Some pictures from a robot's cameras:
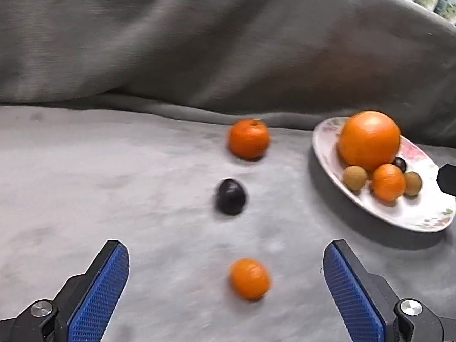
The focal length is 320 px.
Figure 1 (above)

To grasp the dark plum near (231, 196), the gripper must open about 1.0 in.
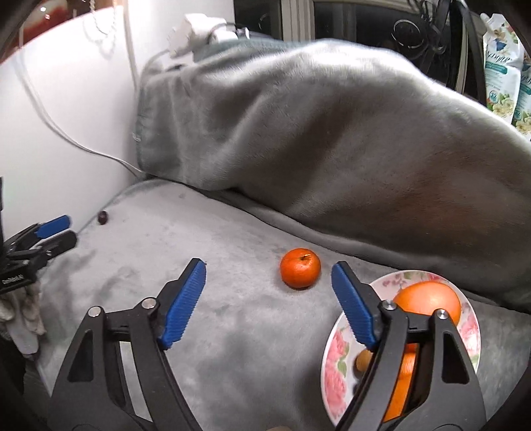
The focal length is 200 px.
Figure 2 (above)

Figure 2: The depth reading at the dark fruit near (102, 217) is 10.8 in.
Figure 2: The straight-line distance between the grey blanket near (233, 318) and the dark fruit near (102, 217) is 11.4 in.
